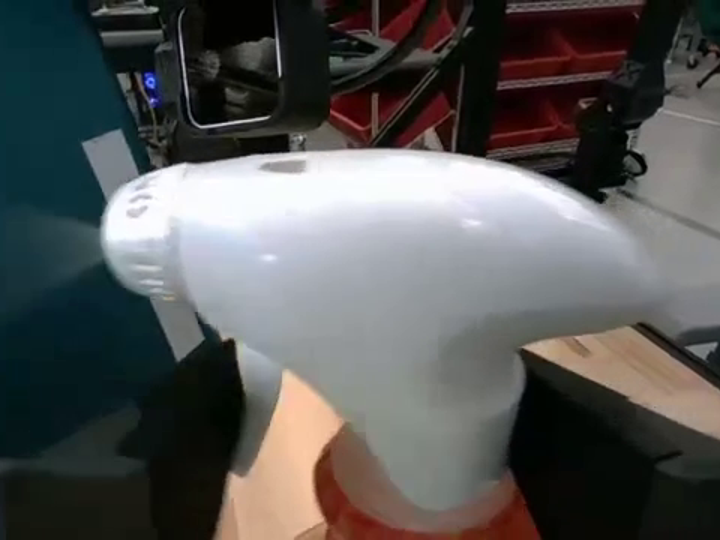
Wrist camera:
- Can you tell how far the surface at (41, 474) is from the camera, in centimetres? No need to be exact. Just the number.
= 4
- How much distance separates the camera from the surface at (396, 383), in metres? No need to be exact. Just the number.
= 0.07
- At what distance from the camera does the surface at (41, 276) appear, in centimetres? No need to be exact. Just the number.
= 10
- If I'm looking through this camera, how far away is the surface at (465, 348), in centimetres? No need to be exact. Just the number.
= 7
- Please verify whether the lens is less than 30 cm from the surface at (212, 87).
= Yes
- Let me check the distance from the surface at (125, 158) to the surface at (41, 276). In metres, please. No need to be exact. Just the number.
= 0.04
